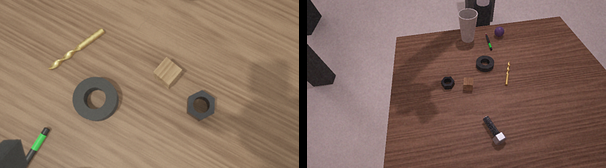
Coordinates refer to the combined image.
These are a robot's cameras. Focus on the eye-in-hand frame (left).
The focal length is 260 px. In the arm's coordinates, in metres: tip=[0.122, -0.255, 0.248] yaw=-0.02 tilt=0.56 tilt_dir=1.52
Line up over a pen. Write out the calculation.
Pen: at (34, 148)
Where the gripper would land: (161, 146)
Gap right in the picture ≈ -0.183 m
Gap up in the picture ≈ 0.003 m
Picture right, in the arm's axes = (cos(yaw), sin(yaw)) = (cos(-0.02), sin(-0.02)) = (1.000, -0.020)
Picture up, in the arm's axes = (-sin(yaw), cos(yaw)) = (0.020, 1.000)
Move = gap right × picture right + gap up × picture up = -0.183 × (1.000, -0.020) + 0.003 × (0.020, 1.000) = (-0.183, 0.007) m
Target = tip + move = (0.122, -0.255) + (-0.183, 0.007) = (-0.061, -0.248) m
Length of the move = √((-0.183)² + 0.007²) = 0.183 m
Lined up to begin with (within 0.02 m)? 0.183 ≥ 0.02, so no
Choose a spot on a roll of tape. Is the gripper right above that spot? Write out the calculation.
Roll of tape: at (84, 93)
Where the gripper would land: (161, 146)
Gap right in the picture ≈ -0.110 m
Gap up in the picture ≈ 0.080 m
Picture right, in the arm's axes = (cos(yaw), sin(yaw)) = (cos(-0.02), sin(-0.02)) = (1.000, -0.020)
Picture up, in the arm's axes = (-sin(yaw), cos(yaw)) = (0.020, 1.000)
Move = gap right × picture right + gap up × picture up = -0.110 × (1.000, -0.020) + 0.080 × (0.020, 1.000) = (-0.108, 0.082) m
Target = tip + move = (0.122, -0.255) + (-0.108, 0.082) = (0.014, -0.173) m
Length of the move = √((-0.108)² + 0.082²) = 0.136 m
Lined up (within 0.02 m)? 0.136 ≥ 0.02, so no
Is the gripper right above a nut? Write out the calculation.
Nut: at (205, 98)
Where the gripper would land: (161, 146)
Gap right in the picture ≈ 0.066 m
Gap up in the picture ≈ 0.068 m
Picture right, in the arm's axes = (cos(yaw), sin(yaw)) = (cos(-0.02), sin(-0.02)) = (1.000, -0.020)
Picture up, in the arm's axes = (-sin(yaw), cos(yaw)) = (0.020, 1.000)
Move = gap right × picture right + gap up × picture up = 0.066 × (1.000, -0.020) + 0.068 × (0.020, 1.000) = (0.067, 0.067) m
Target = tip + move = (0.122, -0.255) + (0.067, 0.067) = (0.189, -0.188) m
Length of the move = √(0.067² + 0.067²) = 0.095 m
Lined up (within 0.02 m)? 0.095 ≥ 0.02, so no
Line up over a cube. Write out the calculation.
Cube: at (167, 72)
Where the gripper would land: (161, 146)
Gap right in the picture ≈ 0.011 m
Gap up in the picture ≈ 0.104 m
Picture right, in the arm's axes = (cos(yaw), sin(yaw)) = (cos(-0.02), sin(-0.02)) = (1.000, -0.020)
Picture up, in the arm's axes = (-sin(yaw), cos(yaw)) = (0.020, 1.000)
Move = gap right × picture right + gap up × picture up = 0.011 × (1.000, -0.020) + 0.104 × (0.020, 1.000) = (0.013, 0.104) m
Target = tip + move = (0.122, -0.255) + (0.013, 0.104) = (0.135, -0.151) m
Length of the move = √(0.013² + 0.104²) = 0.105 m
Lined up to begin with (within 0.02 m)? 0.105 ≥ 0.02, so no
